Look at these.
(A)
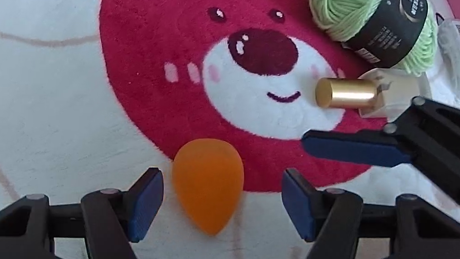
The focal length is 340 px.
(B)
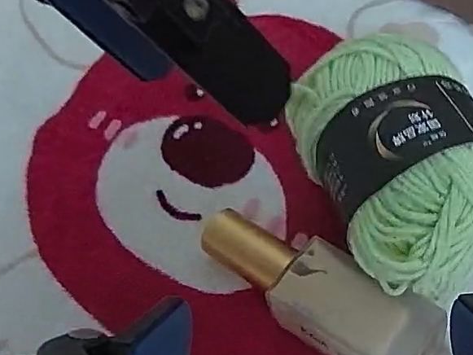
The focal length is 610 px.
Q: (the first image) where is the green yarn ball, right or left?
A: right
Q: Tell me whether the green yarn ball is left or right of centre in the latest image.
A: right
